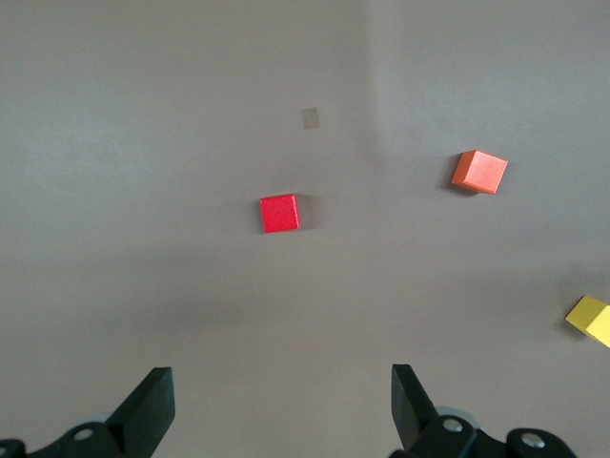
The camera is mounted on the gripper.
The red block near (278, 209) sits 38 centimetres from the gripper's fingertips.
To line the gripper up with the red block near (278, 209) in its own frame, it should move 3 centimetres to the left and 6 centimetres up.
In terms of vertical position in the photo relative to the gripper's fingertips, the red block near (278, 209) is further up.
